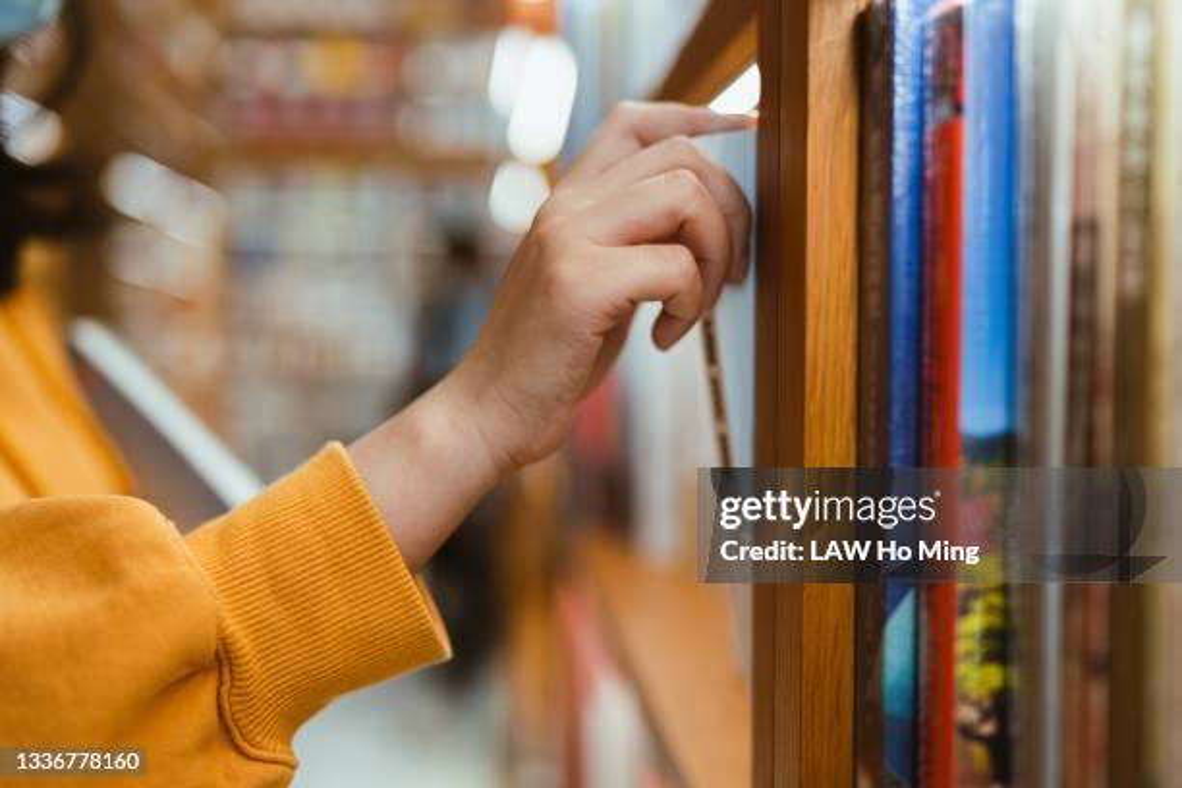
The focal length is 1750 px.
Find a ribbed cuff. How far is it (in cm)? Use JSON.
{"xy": [309, 603], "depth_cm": 70.5}
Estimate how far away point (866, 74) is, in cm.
64.7
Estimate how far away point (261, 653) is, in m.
0.697
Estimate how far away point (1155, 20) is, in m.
0.650
